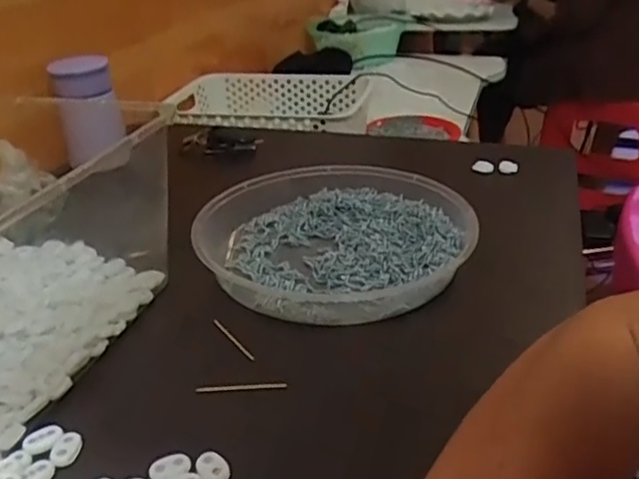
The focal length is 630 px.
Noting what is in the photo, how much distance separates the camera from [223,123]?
931 millimetres

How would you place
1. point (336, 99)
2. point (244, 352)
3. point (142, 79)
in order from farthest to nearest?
point (142, 79) → point (336, 99) → point (244, 352)

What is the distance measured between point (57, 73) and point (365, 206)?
0.411m

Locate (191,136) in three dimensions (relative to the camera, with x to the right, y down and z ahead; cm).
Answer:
(-16.5, -13.3, 81.4)

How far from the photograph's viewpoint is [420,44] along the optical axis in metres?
1.955

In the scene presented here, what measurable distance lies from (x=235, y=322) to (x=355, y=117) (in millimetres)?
548

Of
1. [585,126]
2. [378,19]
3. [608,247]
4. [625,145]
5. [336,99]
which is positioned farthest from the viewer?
[625,145]

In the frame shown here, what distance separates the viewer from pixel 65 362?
41.6 cm

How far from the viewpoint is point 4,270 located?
522 mm

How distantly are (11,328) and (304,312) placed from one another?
21.2 centimetres

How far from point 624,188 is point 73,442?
212.2 centimetres

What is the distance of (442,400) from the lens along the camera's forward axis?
1.361 ft

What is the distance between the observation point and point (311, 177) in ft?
2.111

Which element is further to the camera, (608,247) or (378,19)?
(378,19)

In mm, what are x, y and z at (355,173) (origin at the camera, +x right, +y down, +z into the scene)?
(36, -66, 636)

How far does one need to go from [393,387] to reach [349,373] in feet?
0.101

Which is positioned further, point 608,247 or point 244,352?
point 608,247

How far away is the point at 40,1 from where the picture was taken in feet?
3.523

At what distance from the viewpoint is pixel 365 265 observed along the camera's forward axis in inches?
20.30

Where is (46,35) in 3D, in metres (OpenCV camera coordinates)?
(-0.486, -0.363, 1.125)

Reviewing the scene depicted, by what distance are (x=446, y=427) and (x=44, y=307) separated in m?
0.307

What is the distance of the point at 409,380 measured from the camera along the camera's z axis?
0.424m

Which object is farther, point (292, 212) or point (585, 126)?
point (585, 126)
